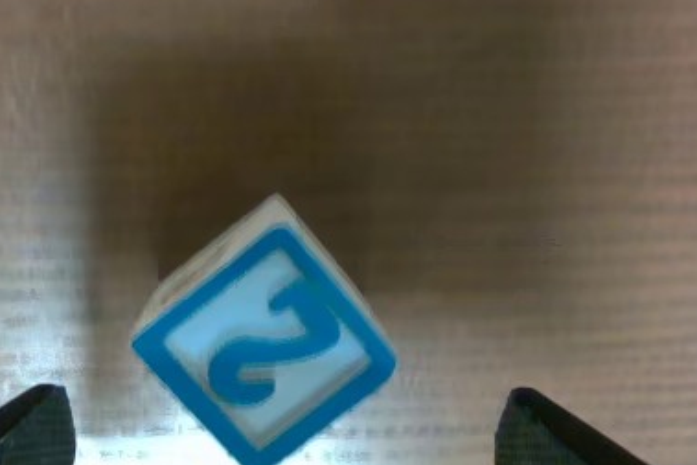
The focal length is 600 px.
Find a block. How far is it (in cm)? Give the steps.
Position in the image: (262, 344)
Opposite edges: (182, 402), (345, 276)
Apparent size = √((345 - 182)² + (402 - 276)²) = 206 px
True size ≈ 3.0 cm
Distance = focal length × true size / apparent size = 600 × 3.0 / 206 = 8.7 cm
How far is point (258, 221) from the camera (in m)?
0.10
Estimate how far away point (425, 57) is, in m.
0.11
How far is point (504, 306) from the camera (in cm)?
12.0
